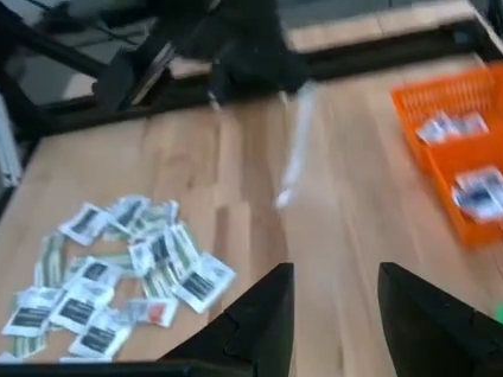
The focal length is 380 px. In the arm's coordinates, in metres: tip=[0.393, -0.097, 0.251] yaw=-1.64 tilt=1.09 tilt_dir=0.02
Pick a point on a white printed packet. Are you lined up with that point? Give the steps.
White printed packet: at (106, 333)
Going straight down, the gripper lands: below the image
Error right in the image ≈ -0.265 m
Error up in the image ≈ 0.106 m
Image right, in the arm's axes = (cos(yaw), sin(yaw)) = (cos(-1.64), sin(-1.64)) = (-0.069, -0.998)
Image up, in the arm's axes = (-sin(yaw), cos(yaw)) = (0.998, -0.069)
Move = error right · image right + error up · image up = -0.265 · (-0.069, -0.998) + 0.106 · (0.998, -0.069) = (0.124, 0.257) m
New position = tip + move = (0.393, -0.097) + (0.124, 0.257) = (0.517, 0.160) m
Length of the move = √(0.124² + 0.257²) = 0.285 m
Lined up (within 0.02 m)? 0.285 ≥ 0.02, so no
